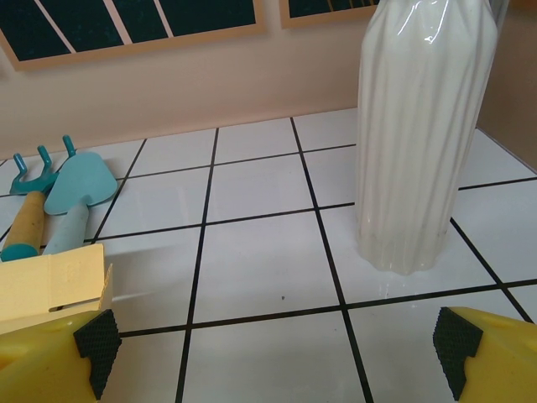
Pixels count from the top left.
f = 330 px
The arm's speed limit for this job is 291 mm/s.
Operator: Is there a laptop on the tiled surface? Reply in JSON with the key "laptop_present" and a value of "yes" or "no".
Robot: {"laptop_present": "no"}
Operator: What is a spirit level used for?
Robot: A spirit level is used to check whether a surface is level or plumb.
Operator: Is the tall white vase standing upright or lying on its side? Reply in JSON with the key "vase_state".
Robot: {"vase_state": "upright"}
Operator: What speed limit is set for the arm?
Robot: 291 mm/s
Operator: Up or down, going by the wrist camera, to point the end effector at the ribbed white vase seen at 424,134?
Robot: Up
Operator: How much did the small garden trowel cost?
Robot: Can't tell from the photo.
